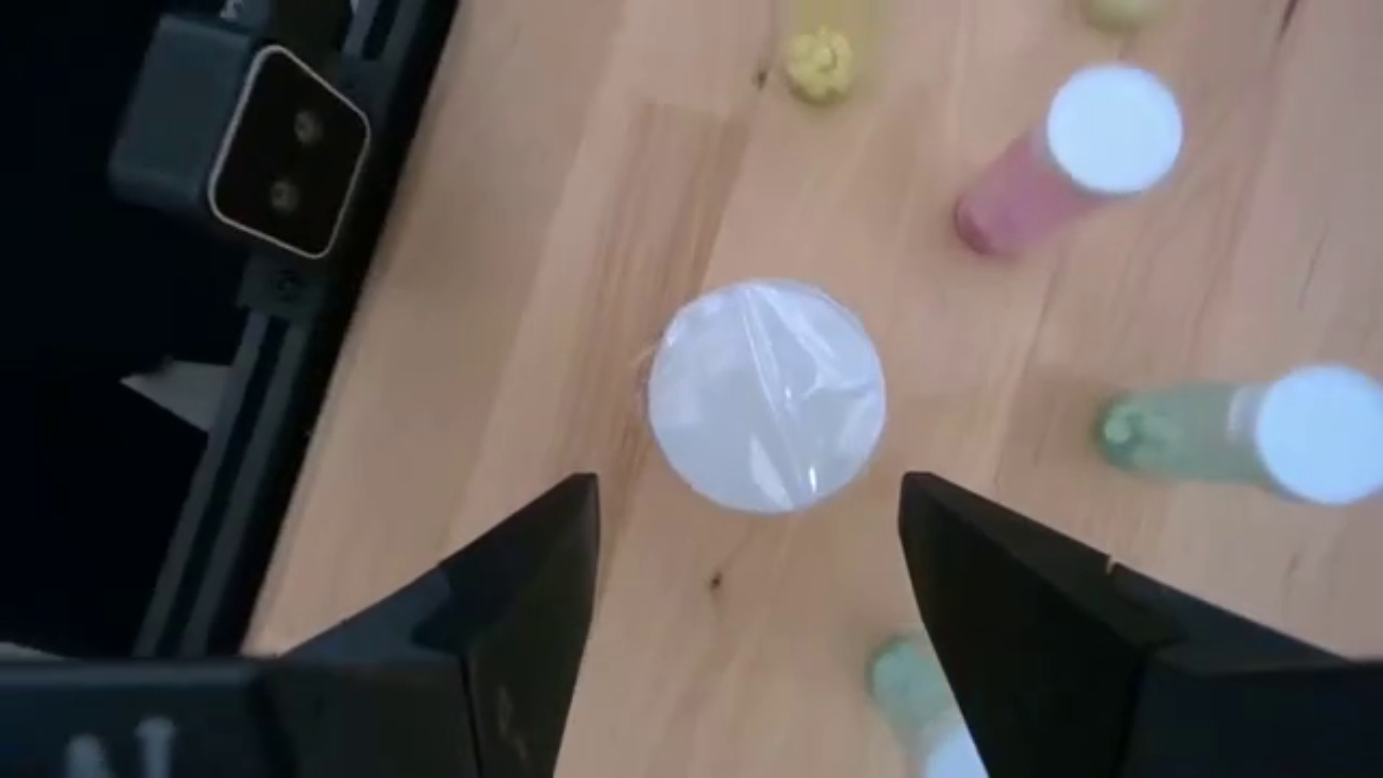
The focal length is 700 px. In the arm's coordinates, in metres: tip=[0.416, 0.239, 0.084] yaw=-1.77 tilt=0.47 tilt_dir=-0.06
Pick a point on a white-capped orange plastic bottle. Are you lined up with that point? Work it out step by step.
White-capped orange plastic bottle: at (770, 398)
Spot straight below the gripper: (753, 504)
Offset right in the picture ≈ 0.003 m
Offset up in the picture ≈ 0.020 m
Picture right, in the arm's axes = (cos(yaw), sin(yaw)) = (cos(-1.77), sin(-1.77)) = (-0.198, -0.980)
Picture up, in the arm's axes = (-sin(yaw), cos(yaw)) = (0.980, -0.198)
Move = offset right × picture right + offset up × picture up = 0.003 × (-0.198, -0.980) + 0.020 × (0.980, -0.198) = (0.019, -0.007) m
Goal = tip + move = (0.416, 0.239) + (0.019, -0.007) = (0.435, 0.232) m
Distance to move = √(0.019² + (-0.007)²) = 0.02025 m
Lined up (within 0.02 m)? 0.02025 ≥ 0.02, so no
